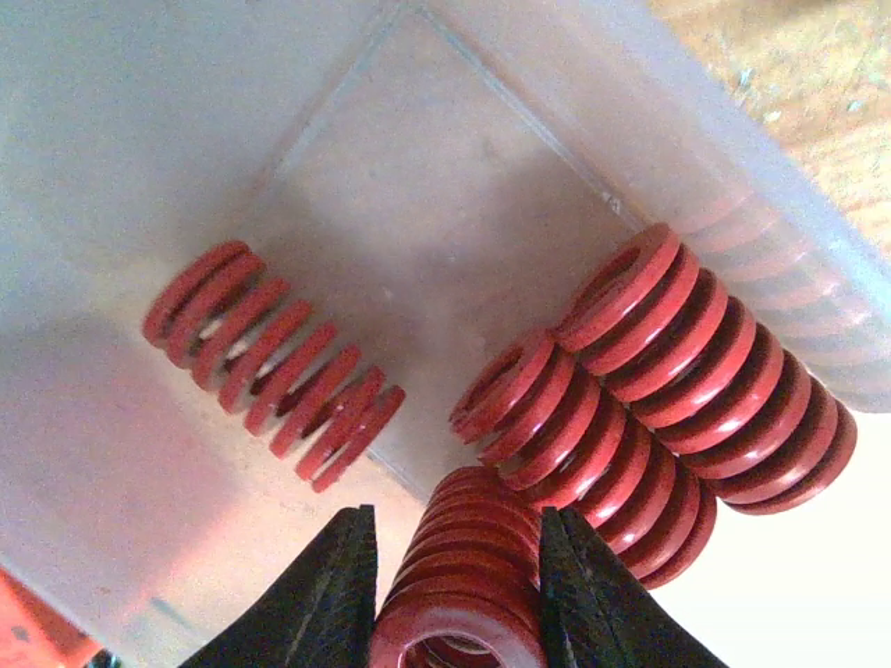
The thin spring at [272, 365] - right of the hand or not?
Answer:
no
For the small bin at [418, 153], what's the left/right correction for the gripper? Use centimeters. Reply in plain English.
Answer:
It comes to 0.9 centimetres to the left.
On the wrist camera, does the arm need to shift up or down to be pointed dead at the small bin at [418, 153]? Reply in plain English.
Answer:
It's up.
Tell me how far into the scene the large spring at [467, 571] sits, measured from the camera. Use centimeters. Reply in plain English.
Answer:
I'd estimate 8.4 centimetres.
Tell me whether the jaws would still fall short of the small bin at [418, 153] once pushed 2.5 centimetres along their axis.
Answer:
yes
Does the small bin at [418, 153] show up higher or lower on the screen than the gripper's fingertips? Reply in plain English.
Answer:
In the frame, the small bin at [418, 153] appears higher than the gripper's fingertips.
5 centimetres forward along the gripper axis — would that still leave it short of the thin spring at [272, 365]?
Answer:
no
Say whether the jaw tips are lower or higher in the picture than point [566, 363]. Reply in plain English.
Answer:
In the picture, the jaw tips appear lower than point [566, 363].
